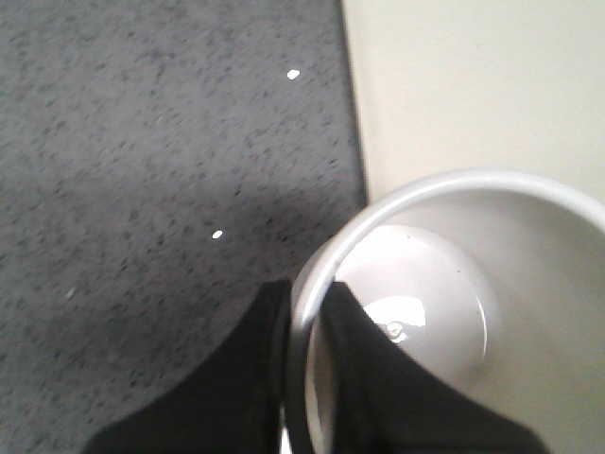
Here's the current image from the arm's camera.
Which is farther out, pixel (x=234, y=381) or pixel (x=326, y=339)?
Pixel (x=326, y=339)
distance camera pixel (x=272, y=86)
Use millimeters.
263 mm
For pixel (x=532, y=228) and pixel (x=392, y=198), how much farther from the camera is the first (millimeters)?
26 mm
